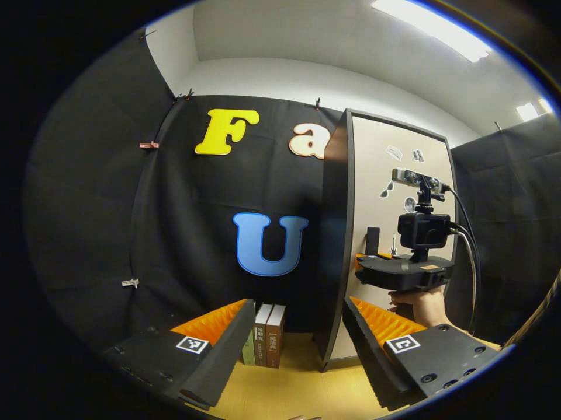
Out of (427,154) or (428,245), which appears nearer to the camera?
(428,245)

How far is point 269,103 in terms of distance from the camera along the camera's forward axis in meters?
0.910

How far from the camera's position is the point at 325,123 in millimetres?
977

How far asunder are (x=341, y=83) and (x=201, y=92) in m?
1.065

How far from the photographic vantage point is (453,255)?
14.84 inches

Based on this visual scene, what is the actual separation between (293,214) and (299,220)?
1.67 inches

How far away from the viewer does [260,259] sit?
2.715 feet

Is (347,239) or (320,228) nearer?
(347,239)

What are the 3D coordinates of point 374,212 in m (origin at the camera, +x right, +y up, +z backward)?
(0.229, -0.007, -0.417)

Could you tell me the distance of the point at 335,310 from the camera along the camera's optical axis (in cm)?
39.9

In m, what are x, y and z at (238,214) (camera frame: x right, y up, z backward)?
(-0.189, -0.025, -0.826)

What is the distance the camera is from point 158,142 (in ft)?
2.368

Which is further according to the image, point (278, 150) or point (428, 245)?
point (278, 150)

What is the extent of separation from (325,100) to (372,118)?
79.5 cm

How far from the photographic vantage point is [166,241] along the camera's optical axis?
73.1 centimetres

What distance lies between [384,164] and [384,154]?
0.123 feet

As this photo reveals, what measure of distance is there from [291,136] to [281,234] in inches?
22.79

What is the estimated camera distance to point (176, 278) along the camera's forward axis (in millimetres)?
728

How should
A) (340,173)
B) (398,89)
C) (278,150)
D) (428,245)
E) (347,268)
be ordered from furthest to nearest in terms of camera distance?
(398,89)
(278,150)
(340,173)
(347,268)
(428,245)

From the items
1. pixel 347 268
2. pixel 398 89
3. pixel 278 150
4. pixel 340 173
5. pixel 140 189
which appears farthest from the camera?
pixel 398 89

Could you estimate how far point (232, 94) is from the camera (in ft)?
2.932

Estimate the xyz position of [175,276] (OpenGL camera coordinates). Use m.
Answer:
(-0.503, -0.348, -0.726)

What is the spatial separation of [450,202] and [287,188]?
696 millimetres
